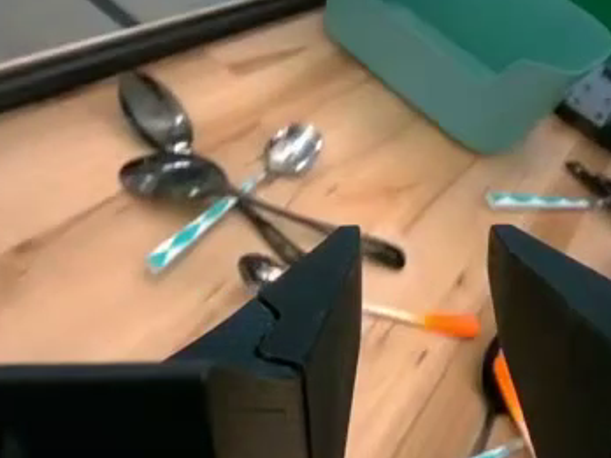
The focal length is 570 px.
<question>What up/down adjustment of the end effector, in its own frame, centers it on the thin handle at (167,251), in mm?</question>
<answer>down by 113</answer>
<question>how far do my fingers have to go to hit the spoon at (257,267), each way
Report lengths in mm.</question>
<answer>left by 81, then down by 126, then forward by 202</answer>
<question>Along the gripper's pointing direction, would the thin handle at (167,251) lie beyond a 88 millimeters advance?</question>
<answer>Yes.</answer>
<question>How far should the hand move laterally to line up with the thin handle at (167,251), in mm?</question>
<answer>left by 133</answer>
